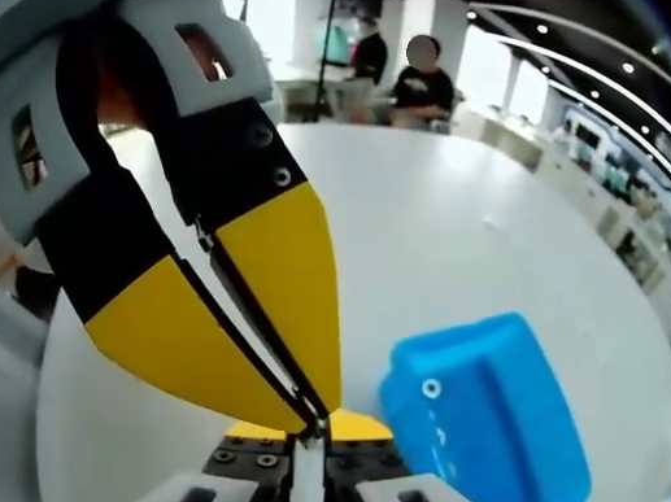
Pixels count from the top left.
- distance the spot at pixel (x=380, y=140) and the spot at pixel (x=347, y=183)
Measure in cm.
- Roughly 27.4 centimeters in a straight line.
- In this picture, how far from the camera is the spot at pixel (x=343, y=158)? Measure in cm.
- 48.3 centimeters.
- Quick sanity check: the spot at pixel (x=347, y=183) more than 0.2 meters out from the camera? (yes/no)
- yes
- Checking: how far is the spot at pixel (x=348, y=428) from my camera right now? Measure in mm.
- About 82 millimeters from the camera.
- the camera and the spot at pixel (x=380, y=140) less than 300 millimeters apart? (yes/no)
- no
